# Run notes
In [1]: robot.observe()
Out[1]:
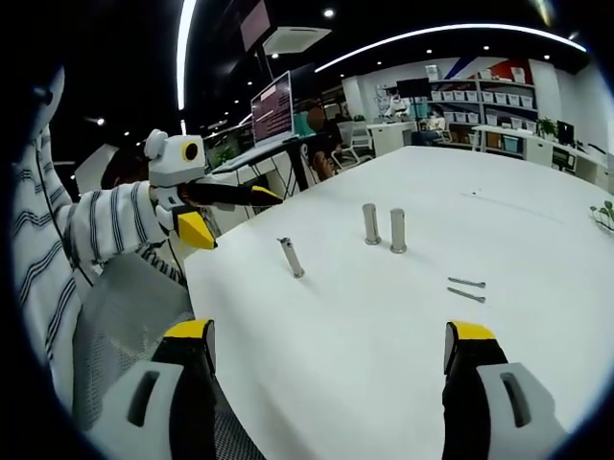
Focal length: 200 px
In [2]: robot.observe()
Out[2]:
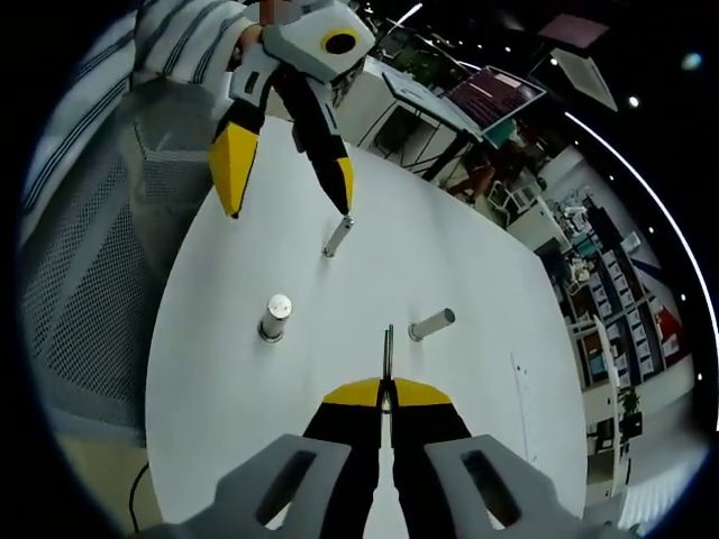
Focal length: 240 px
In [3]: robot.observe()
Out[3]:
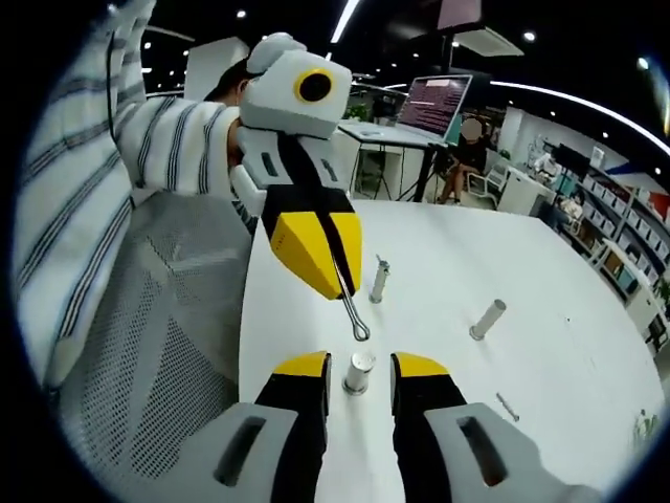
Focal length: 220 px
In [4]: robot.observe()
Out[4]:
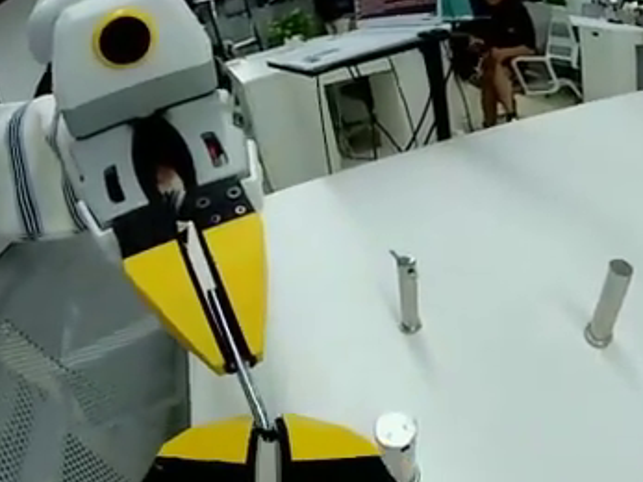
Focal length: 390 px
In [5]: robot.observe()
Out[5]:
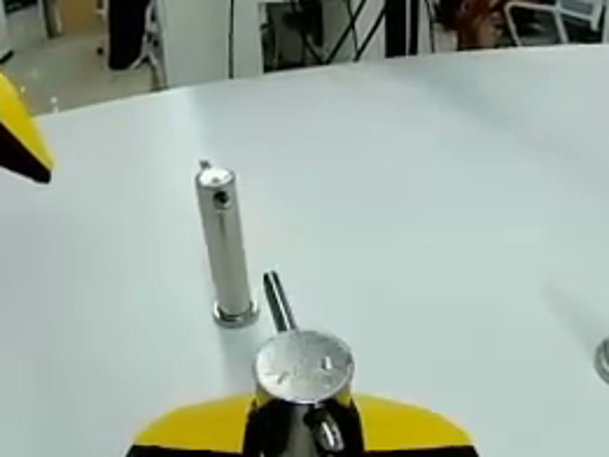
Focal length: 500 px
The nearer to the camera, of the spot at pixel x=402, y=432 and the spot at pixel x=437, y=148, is the spot at pixel x=402, y=432.
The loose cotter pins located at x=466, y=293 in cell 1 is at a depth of 0.2 m.
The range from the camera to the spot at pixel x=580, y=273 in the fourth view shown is 0.3 m.
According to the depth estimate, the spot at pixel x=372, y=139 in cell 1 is 3.1 m from the camera.
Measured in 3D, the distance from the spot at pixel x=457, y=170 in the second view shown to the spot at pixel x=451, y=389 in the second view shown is 2.5 m.
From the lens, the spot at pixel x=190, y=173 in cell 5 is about 0.3 m away.
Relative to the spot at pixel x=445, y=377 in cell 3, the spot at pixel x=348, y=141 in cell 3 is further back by 1.6 m.
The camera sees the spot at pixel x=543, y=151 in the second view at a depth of 4.2 m.
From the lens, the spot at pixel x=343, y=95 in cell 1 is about 5.2 m away.
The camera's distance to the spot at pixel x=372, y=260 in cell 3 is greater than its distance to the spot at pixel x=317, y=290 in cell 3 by 0.3 m.
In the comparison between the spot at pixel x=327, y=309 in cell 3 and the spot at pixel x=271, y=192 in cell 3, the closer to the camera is the spot at pixel x=271, y=192 in cell 3.
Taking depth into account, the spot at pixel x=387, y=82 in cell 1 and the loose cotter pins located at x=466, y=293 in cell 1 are 6.2 m apart.
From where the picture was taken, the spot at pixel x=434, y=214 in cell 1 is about 0.4 m away.
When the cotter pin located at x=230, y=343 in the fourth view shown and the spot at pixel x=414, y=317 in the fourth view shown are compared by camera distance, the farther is the spot at pixel x=414, y=317 in the fourth view shown.
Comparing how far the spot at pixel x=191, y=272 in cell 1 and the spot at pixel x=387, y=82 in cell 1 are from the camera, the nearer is the spot at pixel x=191, y=272 in cell 1.
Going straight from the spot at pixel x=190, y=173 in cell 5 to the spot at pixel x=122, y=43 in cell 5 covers 3.5 m.
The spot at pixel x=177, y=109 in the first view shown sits 3.1 m from the camera.
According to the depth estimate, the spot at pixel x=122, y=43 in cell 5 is 3.3 m from the camera.
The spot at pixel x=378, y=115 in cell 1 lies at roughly 5.0 m from the camera.
